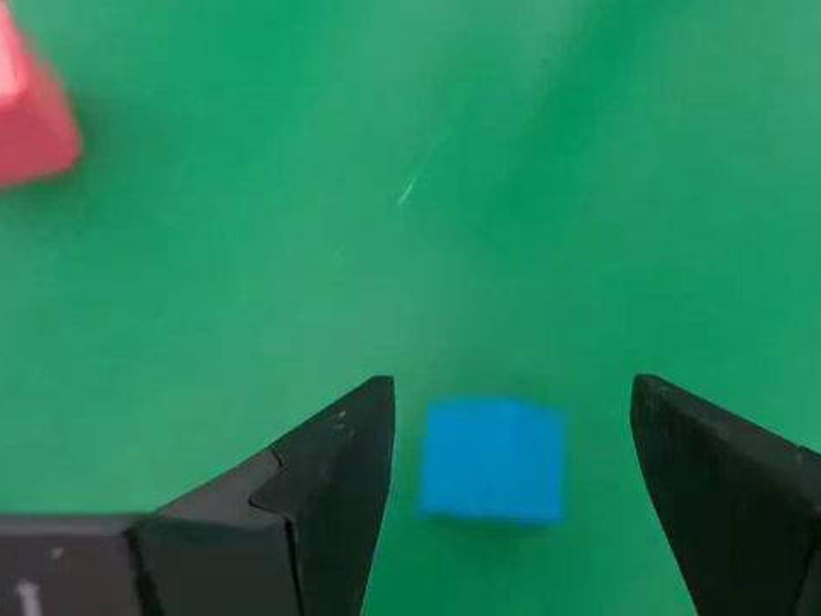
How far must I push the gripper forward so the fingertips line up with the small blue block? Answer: 1.9 cm or so.
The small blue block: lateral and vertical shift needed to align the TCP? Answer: The offset is 0.2 cm left and 2.5 cm down.
